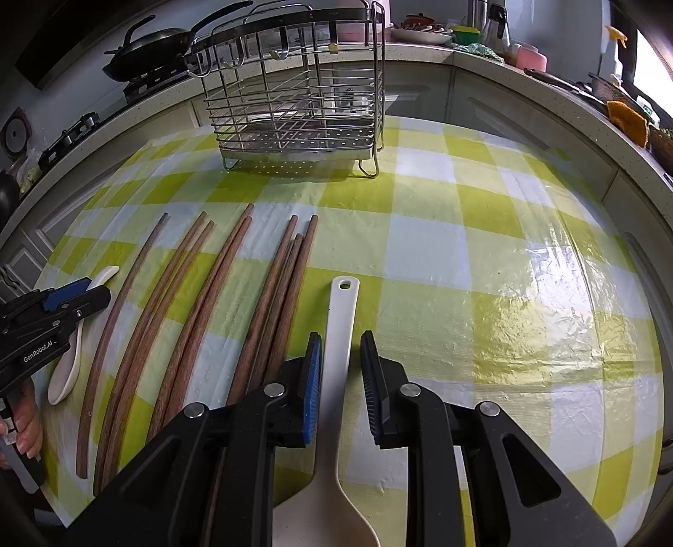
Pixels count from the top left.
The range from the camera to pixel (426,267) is 0.158 m.
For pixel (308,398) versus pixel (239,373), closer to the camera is pixel (308,398).
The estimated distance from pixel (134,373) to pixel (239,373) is 0.082 m.
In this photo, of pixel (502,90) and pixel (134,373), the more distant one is pixel (502,90).
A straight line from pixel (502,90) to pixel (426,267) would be 0.474 m long.
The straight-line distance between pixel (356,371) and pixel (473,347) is 0.066 m.
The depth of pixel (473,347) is 0.126 m.
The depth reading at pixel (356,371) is 0.124 m.
